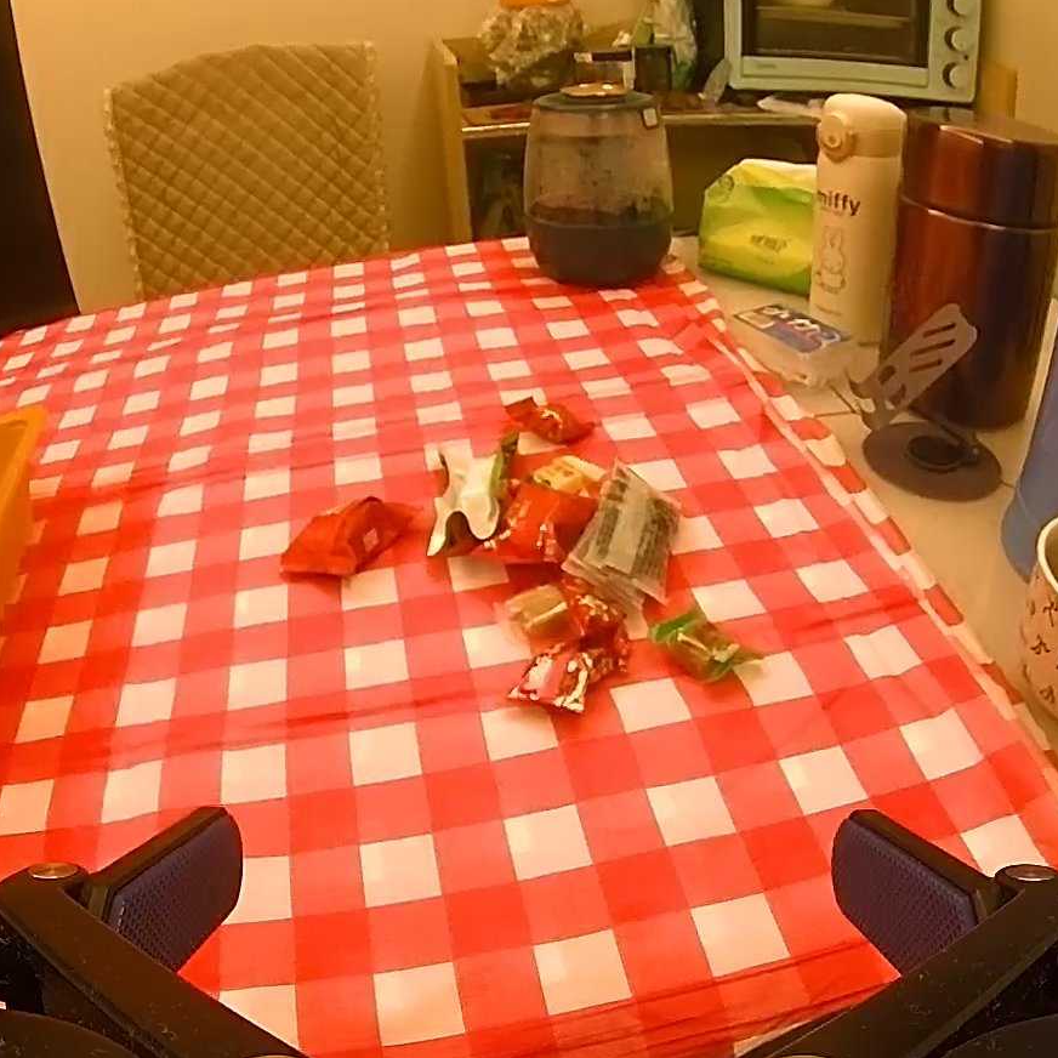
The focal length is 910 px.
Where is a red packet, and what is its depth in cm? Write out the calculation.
Location: (341, 540)
Edges: (300, 573), (386, 503)
Apparent span = √((386 - 300)² + (573 - 503)²) = 111 px
Actual span ≈ 5.8 cm
Distance = focal length × actual span / apparent span = 910 × 5.8 / 111 = 47.5 cm
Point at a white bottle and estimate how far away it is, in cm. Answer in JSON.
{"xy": [859, 135], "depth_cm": 53.9}
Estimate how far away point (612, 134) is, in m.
0.659
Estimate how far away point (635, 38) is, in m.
1.334
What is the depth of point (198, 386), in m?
0.640
